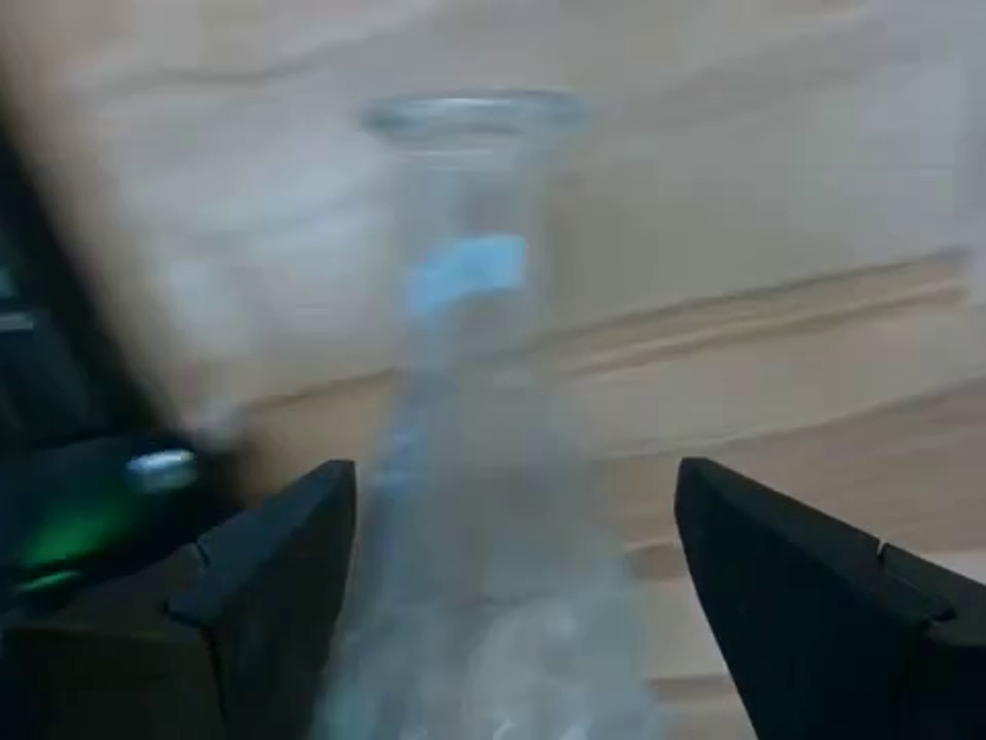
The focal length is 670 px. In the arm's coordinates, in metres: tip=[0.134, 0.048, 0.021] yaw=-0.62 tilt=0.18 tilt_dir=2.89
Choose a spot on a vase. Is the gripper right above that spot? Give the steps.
Vase: pixel (479, 414)
Going straight down, the gripper lands at: (543, 387)
Gap right in the image ≈ -0.014 m
Gap up in the image ≈ -0.008 m
Image right, in the arm's axes = (cos(yaw), sin(yaw)) = (cos(-0.62), sin(-0.62)) = (0.814, -0.581)
Image up, in the arm's axes = (-sin(yaw), cos(yaw)) = (0.581, 0.814)
Move = gap right × image right + gap up × image up = -0.014 × (0.814, -0.581) + (-0.008) × (0.581, 0.814) = (-0.016, 0.002) m
New position = tip + move = (0.134, 0.048) + (-0.016, 0.002) = (0.118, 0.050) m
Length of the move = √((-0.016)² + 0.002²) = 0.016 m
Lined up (within 0.02 m)? 0.016 < 0.02, so yes
